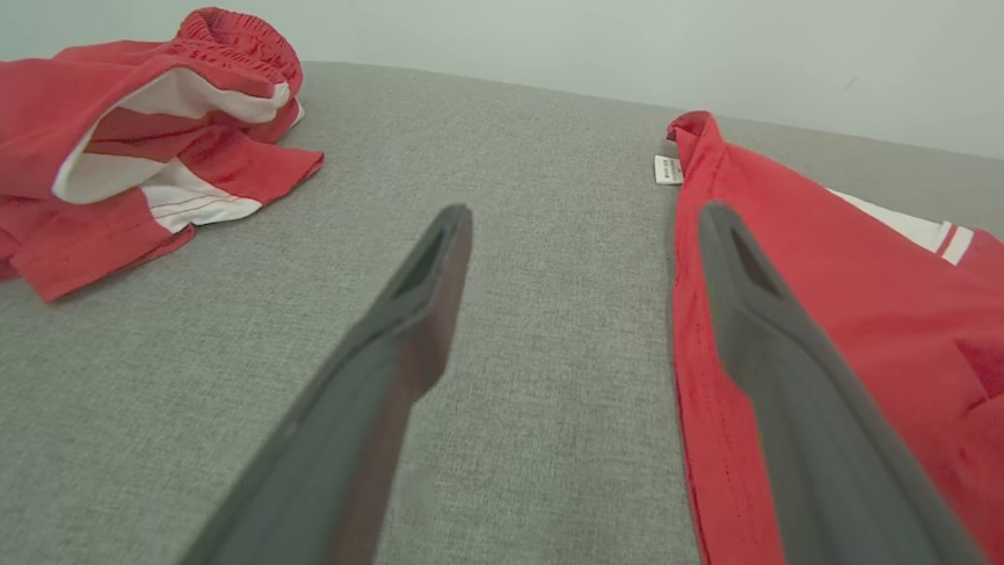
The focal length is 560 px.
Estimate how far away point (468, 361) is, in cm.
22.5
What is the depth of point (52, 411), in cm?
19.1
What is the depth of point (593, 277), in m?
0.269
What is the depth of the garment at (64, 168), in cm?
22.9
